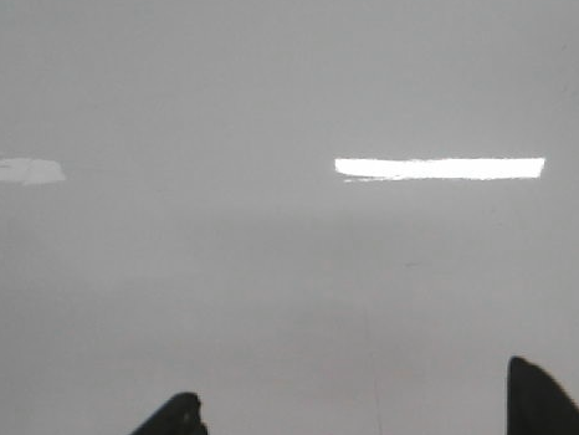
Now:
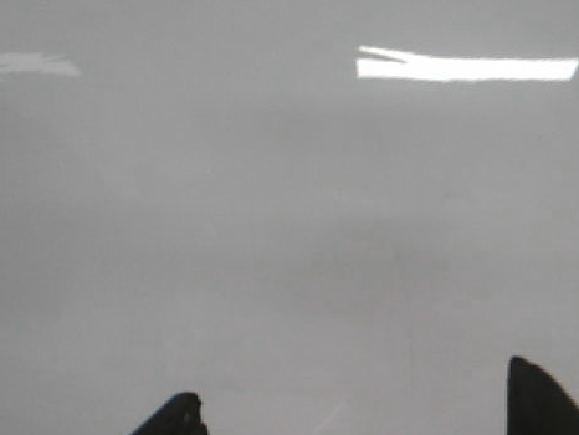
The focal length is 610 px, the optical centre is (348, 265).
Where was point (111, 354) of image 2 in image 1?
[84, 434]
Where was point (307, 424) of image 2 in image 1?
out of view
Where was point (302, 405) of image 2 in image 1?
out of view
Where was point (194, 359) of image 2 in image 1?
out of view
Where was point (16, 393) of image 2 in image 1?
out of view
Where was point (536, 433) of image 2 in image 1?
on the gripper
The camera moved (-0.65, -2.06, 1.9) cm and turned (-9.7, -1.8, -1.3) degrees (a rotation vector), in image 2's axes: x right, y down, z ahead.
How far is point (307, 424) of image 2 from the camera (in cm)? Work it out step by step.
Match in image 1: out of view, so can't triangulate
Depth ≈ 37.9 cm
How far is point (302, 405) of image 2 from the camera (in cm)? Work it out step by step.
Match in image 1: out of view, so can't triangulate
Depth ≈ 37.5 cm
